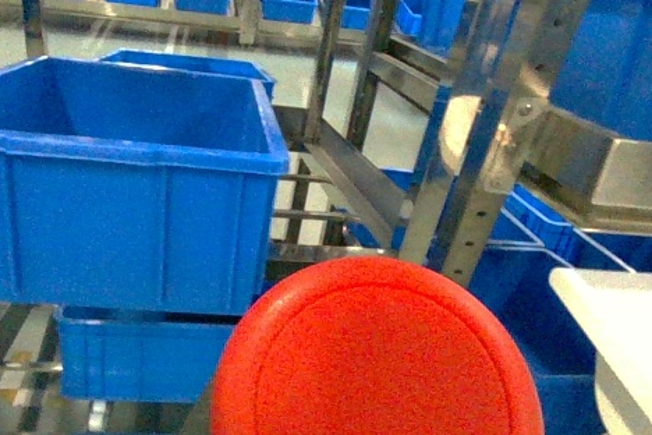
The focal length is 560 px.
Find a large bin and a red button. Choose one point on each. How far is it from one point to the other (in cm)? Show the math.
Large bin: pixel (91, 209), depth ≈ 50.0 cm
Red button: pixel (381, 411), depth ≈ 6.4 cm
Offset across the image ≈ 18.7 cm
Depth offset = 50.0 - 6.4 = 43.6 cm
Distance = √(offset across the image² + depth offset²) = √(18.7² + 43.6²) = 47.4 cm
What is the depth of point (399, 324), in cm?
6.6
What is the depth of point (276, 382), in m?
0.065
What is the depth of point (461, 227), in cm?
77.1
